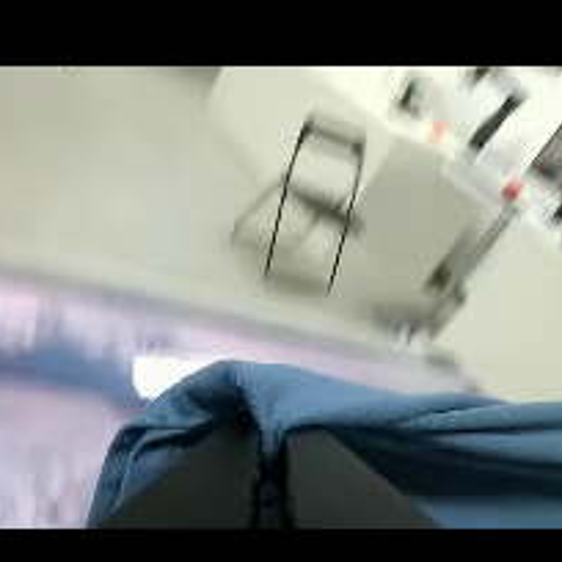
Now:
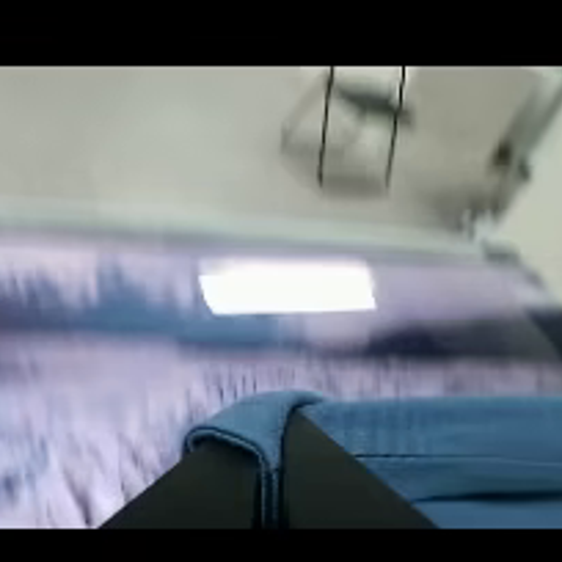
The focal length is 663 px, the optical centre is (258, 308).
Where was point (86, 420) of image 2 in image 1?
[3, 467]
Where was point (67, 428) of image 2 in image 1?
out of view
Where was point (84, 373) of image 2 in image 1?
[7, 417]
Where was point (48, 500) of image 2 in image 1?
out of view
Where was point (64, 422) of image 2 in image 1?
out of view
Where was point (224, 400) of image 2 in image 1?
hidden
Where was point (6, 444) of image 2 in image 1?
out of view
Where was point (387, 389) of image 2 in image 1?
hidden
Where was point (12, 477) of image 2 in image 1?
out of view
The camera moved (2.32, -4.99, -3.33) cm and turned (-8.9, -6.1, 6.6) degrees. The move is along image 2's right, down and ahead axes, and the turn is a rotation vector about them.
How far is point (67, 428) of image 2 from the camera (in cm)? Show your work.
In image 1: out of view, so can't triangulate
Depth ≈ 77.7 cm
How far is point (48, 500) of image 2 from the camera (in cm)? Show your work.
In image 1: out of view, so can't triangulate
Depth ≈ 69.9 cm
